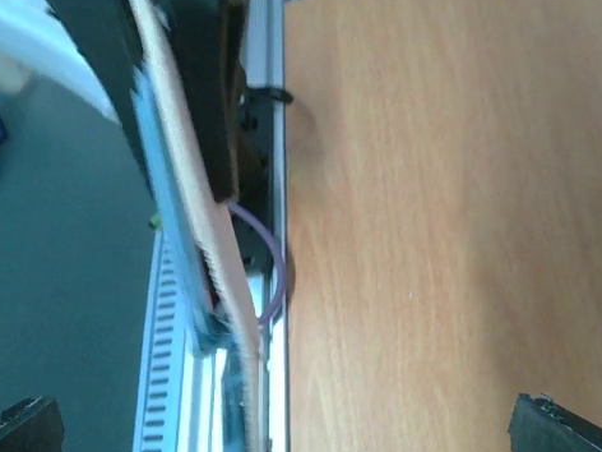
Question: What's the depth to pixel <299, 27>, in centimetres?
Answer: 54.7 centimetres

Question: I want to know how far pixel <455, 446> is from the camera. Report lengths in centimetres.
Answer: 31.1 centimetres

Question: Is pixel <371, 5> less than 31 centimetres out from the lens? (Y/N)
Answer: N

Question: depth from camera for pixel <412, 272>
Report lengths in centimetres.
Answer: 37.5 centimetres

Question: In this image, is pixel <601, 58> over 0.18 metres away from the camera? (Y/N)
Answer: Y

